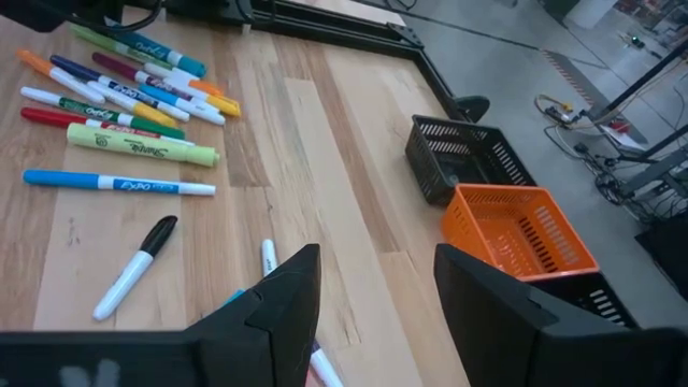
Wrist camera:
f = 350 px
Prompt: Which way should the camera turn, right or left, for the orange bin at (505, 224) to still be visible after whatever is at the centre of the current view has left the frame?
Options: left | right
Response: right

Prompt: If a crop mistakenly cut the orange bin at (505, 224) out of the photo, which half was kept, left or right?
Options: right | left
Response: left

